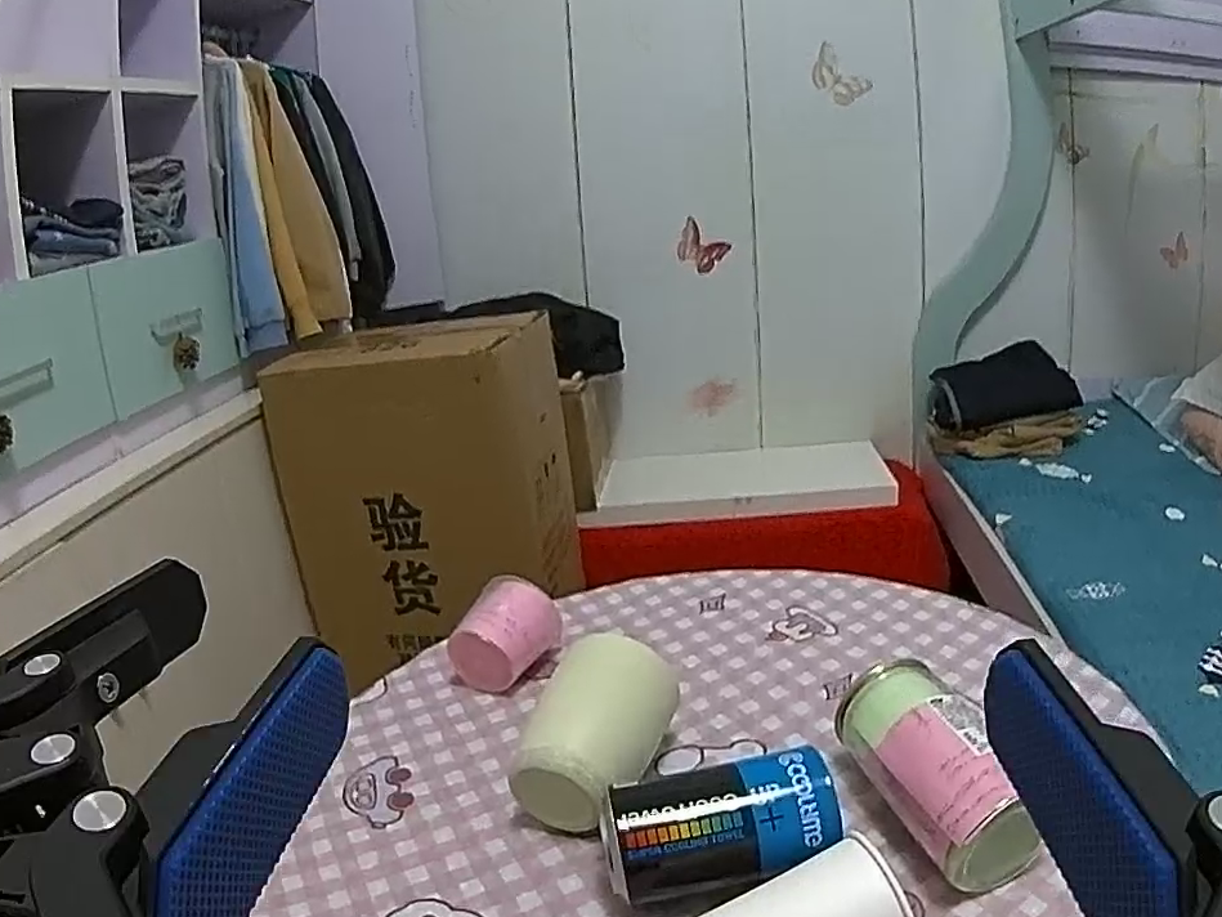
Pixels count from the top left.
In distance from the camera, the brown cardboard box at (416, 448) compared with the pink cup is farther.
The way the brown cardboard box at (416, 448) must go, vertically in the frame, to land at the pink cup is down.
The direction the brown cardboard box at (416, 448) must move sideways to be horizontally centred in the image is right.
